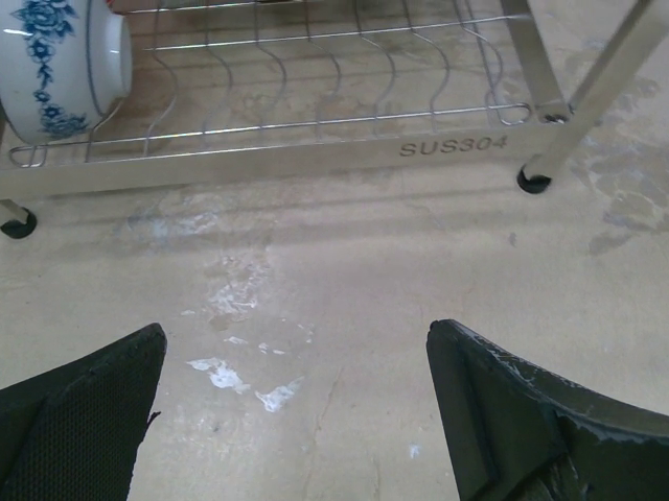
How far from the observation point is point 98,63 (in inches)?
10.12

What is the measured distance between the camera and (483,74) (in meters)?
0.375

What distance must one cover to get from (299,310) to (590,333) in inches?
7.45

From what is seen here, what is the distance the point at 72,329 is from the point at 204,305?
8.9cm

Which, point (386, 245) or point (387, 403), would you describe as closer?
point (387, 403)

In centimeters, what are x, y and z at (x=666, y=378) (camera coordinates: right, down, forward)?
(20.6, 8.0, 27.9)

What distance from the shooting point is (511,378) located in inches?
3.73

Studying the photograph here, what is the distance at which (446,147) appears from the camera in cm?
27.0

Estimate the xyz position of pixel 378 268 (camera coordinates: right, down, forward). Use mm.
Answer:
(30, 13, 309)

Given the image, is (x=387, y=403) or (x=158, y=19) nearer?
(x=387, y=403)

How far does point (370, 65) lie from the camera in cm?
38.0

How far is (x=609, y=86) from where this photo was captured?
0.795 ft

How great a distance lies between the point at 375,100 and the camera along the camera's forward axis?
1.198 ft

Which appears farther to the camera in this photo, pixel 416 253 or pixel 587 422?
pixel 416 253

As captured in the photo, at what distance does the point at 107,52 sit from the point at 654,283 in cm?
37.8

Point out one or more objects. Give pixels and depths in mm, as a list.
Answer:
- rack [296, 157]: 265 mm
- blue-patterned bowl [55, 68]: 236 mm

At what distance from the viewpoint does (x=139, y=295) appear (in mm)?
303

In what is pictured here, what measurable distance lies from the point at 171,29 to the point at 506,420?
425 millimetres
